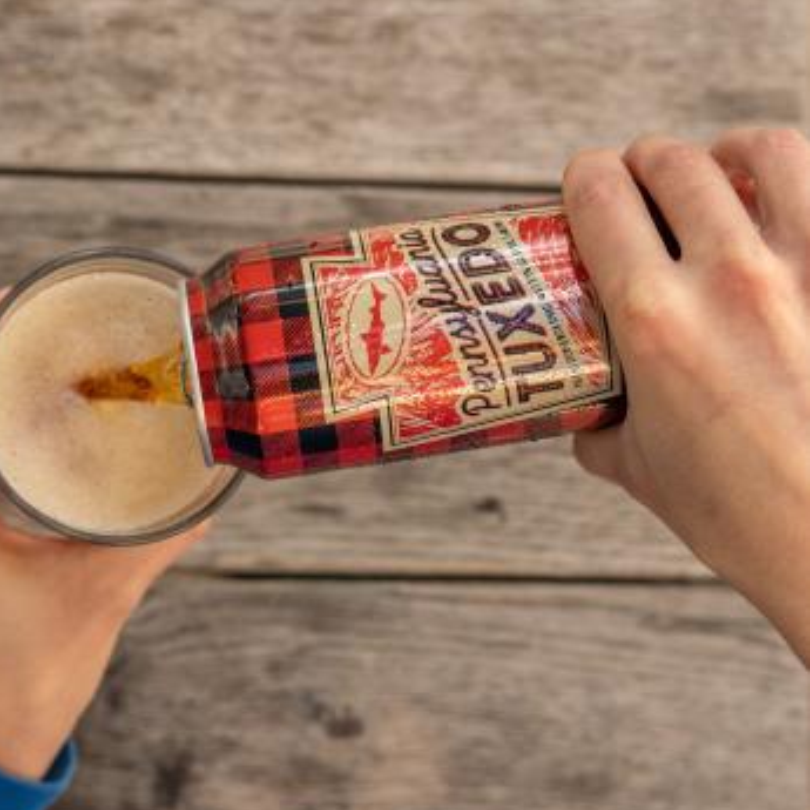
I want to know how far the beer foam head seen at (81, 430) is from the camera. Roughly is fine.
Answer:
The beer foam head seen at (81, 430) appears at a camera distance of 600 mm.
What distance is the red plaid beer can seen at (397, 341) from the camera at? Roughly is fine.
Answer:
The red plaid beer can seen at (397, 341) appears at a camera distance of 526 mm.
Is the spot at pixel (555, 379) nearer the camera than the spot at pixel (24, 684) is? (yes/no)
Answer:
yes
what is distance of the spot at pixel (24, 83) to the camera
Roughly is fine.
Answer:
The camera is separated from the spot at pixel (24, 83) by 710 mm.
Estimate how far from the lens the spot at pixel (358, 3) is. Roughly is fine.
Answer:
The z-distance from the camera to the spot at pixel (358, 3) is 721 mm.
